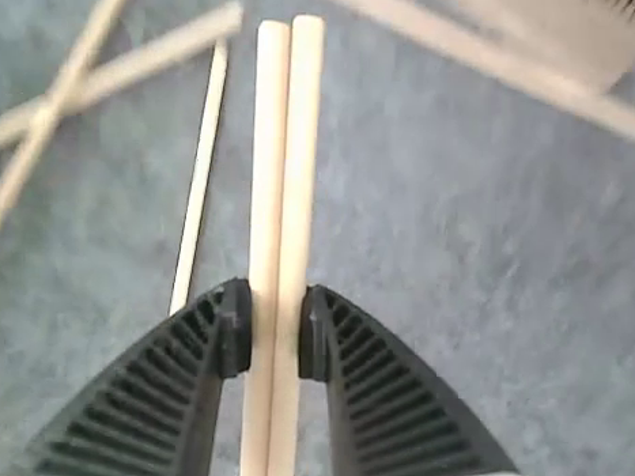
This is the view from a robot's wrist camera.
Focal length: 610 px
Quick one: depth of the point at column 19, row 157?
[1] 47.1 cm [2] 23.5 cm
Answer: 2
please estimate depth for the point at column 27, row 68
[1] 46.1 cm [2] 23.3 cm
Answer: 2
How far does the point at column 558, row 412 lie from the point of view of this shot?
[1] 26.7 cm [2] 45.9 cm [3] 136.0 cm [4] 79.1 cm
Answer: 1
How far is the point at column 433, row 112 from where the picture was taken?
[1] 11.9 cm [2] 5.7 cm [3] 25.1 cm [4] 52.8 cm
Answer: 3
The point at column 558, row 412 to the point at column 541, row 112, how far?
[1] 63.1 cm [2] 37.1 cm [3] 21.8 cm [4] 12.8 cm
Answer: 4
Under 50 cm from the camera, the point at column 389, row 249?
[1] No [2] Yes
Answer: 2
